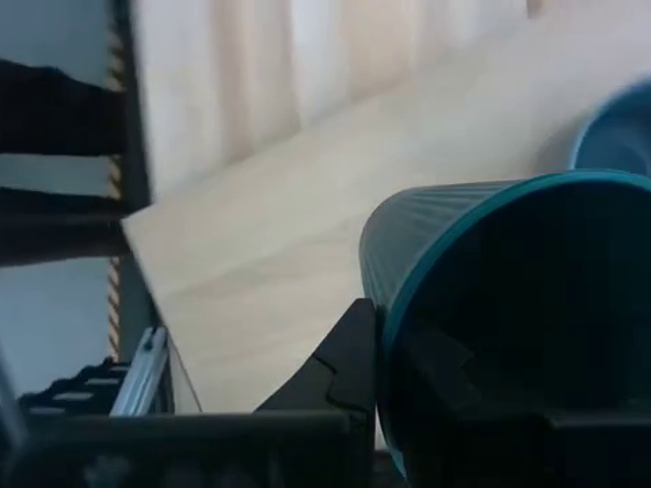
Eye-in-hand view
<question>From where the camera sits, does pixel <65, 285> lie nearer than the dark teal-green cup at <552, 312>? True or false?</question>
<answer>False.</answer>
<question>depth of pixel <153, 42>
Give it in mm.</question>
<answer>Roughly 385 millimeters.</answer>
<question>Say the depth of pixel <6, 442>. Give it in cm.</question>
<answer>Roughly 44.0 centimeters.</answer>
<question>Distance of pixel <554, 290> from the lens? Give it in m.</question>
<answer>Roughly 0.142 meters.</answer>
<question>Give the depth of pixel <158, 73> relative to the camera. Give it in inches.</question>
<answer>Roughly 15.2 inches.</answer>
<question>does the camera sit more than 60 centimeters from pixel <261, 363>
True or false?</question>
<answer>False.</answer>
